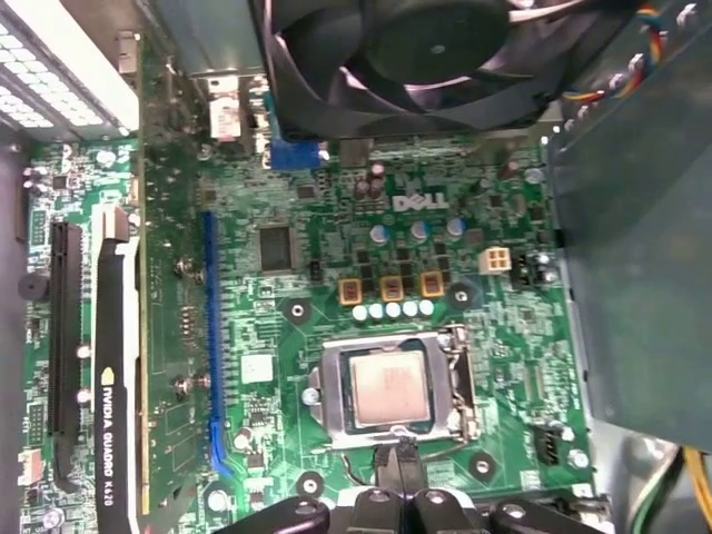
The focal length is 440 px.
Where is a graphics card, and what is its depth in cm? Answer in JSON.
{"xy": [117, 379], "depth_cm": 12.1}
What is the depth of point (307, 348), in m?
0.196
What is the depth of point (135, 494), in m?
0.117
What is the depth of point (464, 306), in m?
0.204
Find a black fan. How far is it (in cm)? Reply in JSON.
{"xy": [412, 57], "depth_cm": 11.5}
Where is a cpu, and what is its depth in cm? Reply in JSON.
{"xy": [388, 389], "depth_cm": 19.0}
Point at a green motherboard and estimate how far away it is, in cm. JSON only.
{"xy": [279, 323], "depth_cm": 19.7}
